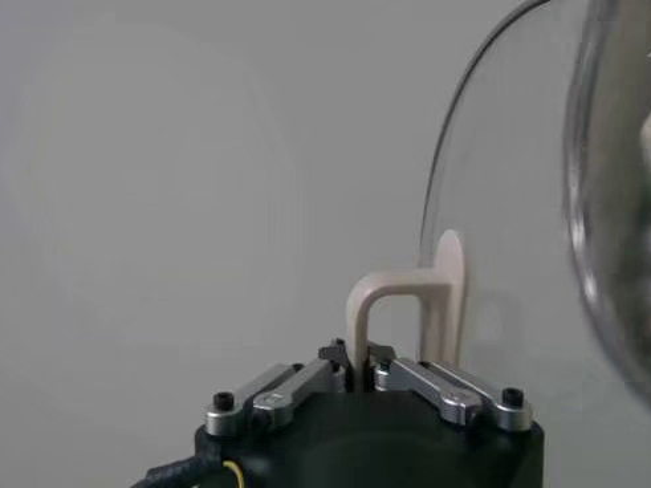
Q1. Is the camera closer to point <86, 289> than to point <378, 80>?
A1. No

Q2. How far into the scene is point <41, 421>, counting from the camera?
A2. 690 mm

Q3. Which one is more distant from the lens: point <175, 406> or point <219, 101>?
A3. Point <175, 406>

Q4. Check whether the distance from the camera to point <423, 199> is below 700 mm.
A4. Yes

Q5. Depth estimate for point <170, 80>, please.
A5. 562 mm

